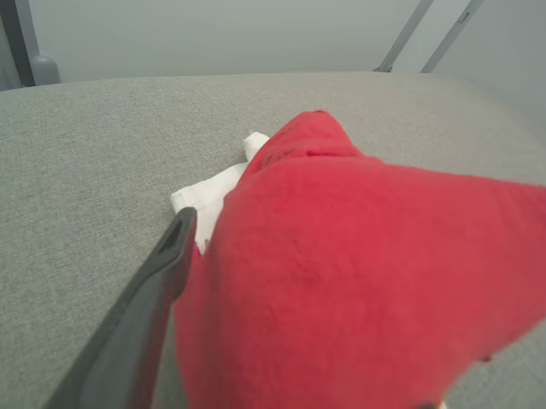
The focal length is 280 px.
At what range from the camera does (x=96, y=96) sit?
0.224 m

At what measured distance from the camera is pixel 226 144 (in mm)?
219

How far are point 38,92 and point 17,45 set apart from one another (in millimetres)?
311

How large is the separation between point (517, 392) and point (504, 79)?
908 millimetres

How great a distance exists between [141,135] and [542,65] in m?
0.982

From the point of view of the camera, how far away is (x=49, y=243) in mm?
132

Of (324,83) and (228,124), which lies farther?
(324,83)

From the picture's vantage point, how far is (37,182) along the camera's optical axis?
15.1 centimetres

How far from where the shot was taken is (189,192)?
164 mm

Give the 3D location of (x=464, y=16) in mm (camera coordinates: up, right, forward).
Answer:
(547, 556, 827)

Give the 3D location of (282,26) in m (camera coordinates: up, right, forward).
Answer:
(0.428, 0.022, 0.661)

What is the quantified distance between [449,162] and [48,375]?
14.21 inches

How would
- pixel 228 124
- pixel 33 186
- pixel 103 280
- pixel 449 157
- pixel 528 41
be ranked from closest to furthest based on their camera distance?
pixel 103 280 < pixel 33 186 < pixel 228 124 < pixel 449 157 < pixel 528 41

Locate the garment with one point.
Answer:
(366,256)

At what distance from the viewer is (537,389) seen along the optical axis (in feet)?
0.556

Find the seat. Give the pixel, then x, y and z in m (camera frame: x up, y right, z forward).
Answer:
(24, 199), at (0.003, -0.143, 0.143)

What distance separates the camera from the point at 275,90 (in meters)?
0.319

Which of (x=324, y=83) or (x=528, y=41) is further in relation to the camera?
(x=528, y=41)

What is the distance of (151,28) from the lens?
1.604 ft
